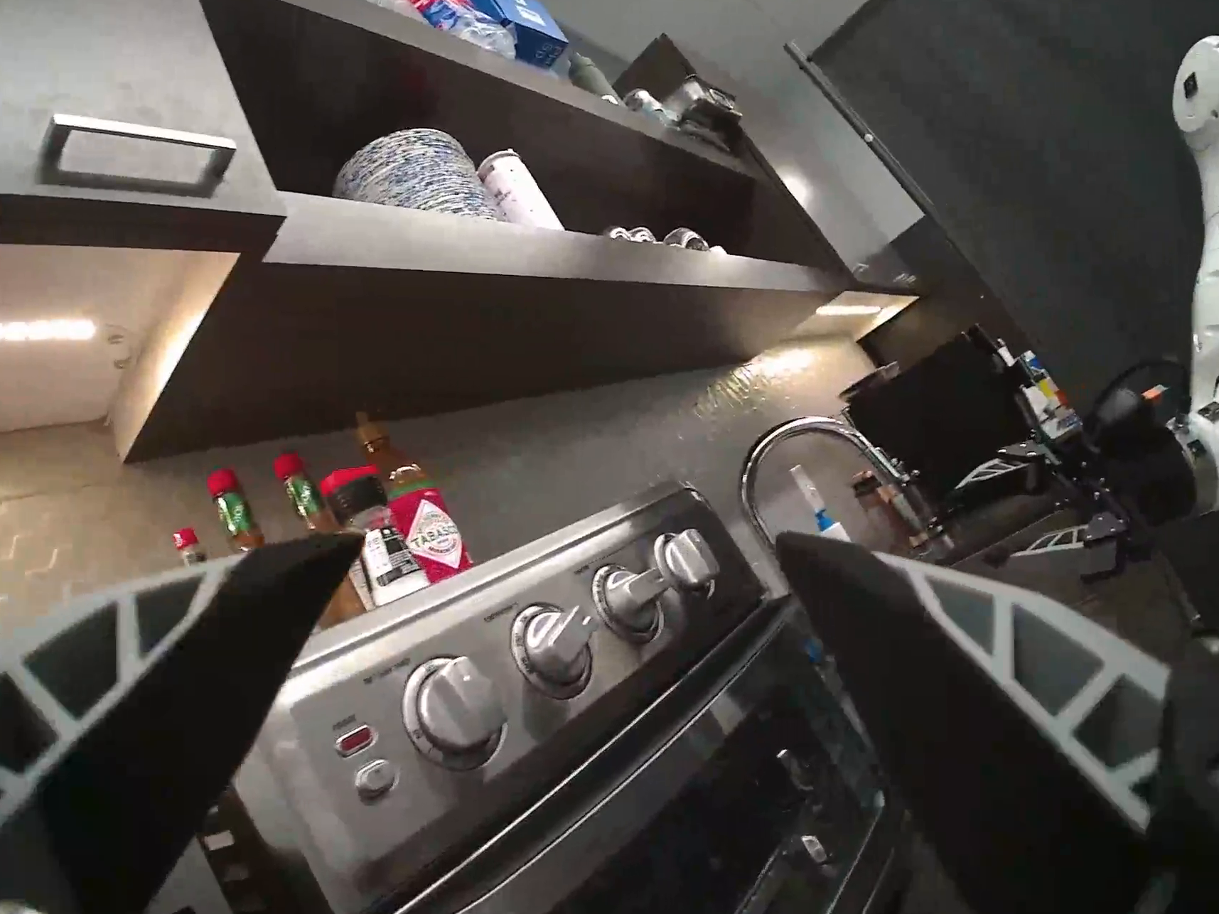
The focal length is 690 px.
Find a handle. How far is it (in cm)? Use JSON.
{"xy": [219, 148], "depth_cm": 41.5}
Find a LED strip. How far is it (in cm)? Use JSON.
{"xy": [62, 329], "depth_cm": 48.5}
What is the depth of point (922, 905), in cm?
41.1
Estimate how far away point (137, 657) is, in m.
0.069
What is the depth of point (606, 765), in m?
0.307
